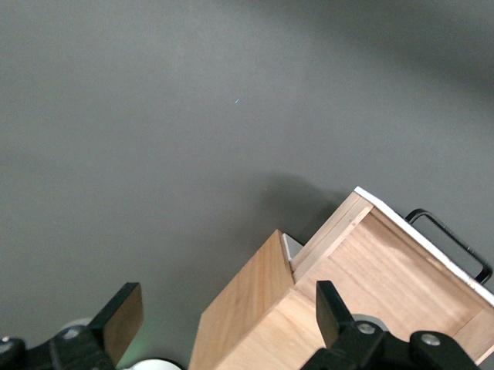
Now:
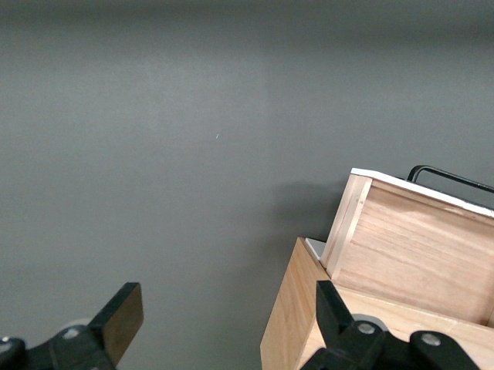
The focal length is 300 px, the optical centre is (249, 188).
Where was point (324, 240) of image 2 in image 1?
[301, 243]
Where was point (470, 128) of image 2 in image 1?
[480, 189]
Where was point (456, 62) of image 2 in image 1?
out of view
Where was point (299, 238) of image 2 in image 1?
[277, 230]
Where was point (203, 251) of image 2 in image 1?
[180, 208]
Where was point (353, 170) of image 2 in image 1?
[357, 189]
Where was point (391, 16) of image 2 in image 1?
[458, 48]
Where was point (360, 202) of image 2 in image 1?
[353, 224]
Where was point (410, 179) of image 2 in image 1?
[408, 219]
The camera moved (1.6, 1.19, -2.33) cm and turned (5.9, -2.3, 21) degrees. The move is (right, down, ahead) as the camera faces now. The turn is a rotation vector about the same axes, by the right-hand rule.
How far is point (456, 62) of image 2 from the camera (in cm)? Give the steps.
Same point in image 1: out of view, so can't triangulate
Estimated depth ≈ 55.6 cm
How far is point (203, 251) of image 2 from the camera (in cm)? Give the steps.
Same point in image 1: (180, 208)
Lens distortion: small
With the camera's turn undone = (180, 208) rotated by (-5.9, 2.3, -21) degrees = (209, 260)
Disparity in y = 260 - 251 = 9 px, too small to triangulate
Estimated depth ≈ 60.2 cm
